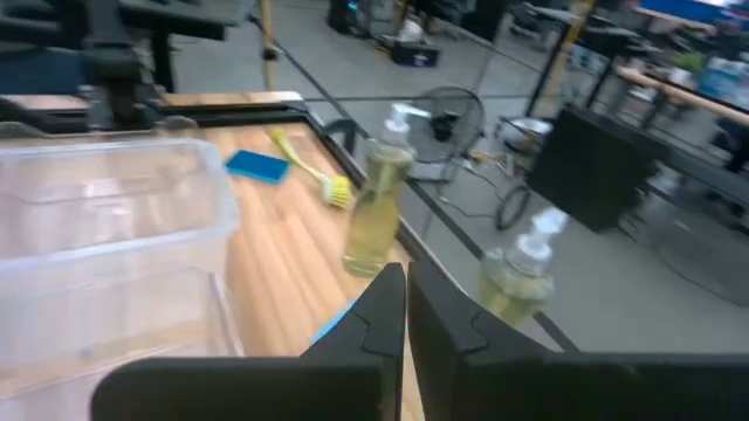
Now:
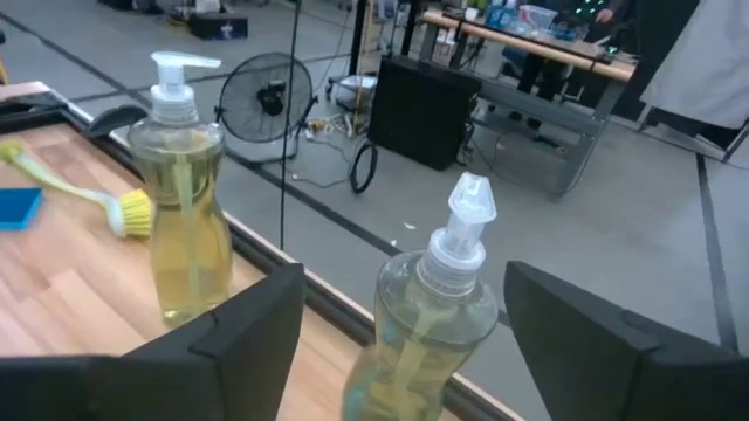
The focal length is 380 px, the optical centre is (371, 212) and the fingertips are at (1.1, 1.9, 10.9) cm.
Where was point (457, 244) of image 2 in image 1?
[534, 244]
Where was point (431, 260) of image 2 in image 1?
[517, 250]
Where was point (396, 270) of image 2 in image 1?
[495, 254]
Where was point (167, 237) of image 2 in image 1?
[364, 210]
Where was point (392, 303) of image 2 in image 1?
[491, 270]
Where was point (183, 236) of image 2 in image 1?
[372, 213]
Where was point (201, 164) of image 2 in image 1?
[397, 170]
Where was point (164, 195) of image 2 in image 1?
[374, 184]
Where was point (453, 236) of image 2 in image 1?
[534, 239]
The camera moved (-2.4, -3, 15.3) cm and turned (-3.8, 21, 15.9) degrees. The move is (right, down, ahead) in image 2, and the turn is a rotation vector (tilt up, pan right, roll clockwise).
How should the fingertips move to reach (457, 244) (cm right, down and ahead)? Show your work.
Same point in image 1: (534, 244)
Lens distortion: small
Without the rotation = (534, 244) rotated by (3.8, -21, -15.9) degrees = (386, 193)
Shift in x = 386 - 457 = -71 px
Pixels from centre = 386 - 371 = 15 px
Depth = (focal length × move right - pixels from centre × move ahead) / shift = (380 × (-2.4) - 15 × 15.3) / (-71) = (-912 - 229.5) / (-71) = -1141.5 / (-71) = 16.1 cm
Right of the camera = (x - centre x) × depth / focal length = (457 - 371) × 16.1 / 380 = 3.6 cm
Down from the camera = (y - centre y) × depth / focal length = (244 - 212) × 16.1 / 380 = 1.4 cm
From the fingertips = (right, down, depth) - fingertips = (3.6, 1.4, 16.1) - (1.1, 1.9, 10.9) = (2.5, -0.5, 5.2) cm
If I closed now, would that point be between the fingertips? no
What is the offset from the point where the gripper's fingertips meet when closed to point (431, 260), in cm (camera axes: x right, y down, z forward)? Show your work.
Same point in image 1: (517, 250)
Lens distortion: small
Without the rotation = (517, 250) rotated by (3.8, -21, -15.9) degrees = (374, 203)
Shift in x = 374 - 431 = -57 px
Pixels from centre = 374 - 371 = 3 px
Depth = (focal length × move right - pixels from centre × move ahead) / shift = (380 × (-2.4) - 3 × 15.3) / (-57) = (-912 - 45.9) / (-57) = -957.9 / (-57) = 16.8 cm
Right of the camera = (x - centre x) × depth / focal length = (431 - 371) × 16.8 / 380 = 2.7 cm
Down from the camera = (y - centre y) × depth / focal length = (260 - 212) × 16.8 / 380 = 2.1 cm
From the fingertips = (right, down, depth) - fingertips = (2.7, 2.1, 16.8) - (1.1, 1.9, 10.9) = (1.6, 0.2, 5.9) cm
If I closed now, would that point be between the fingertips? no
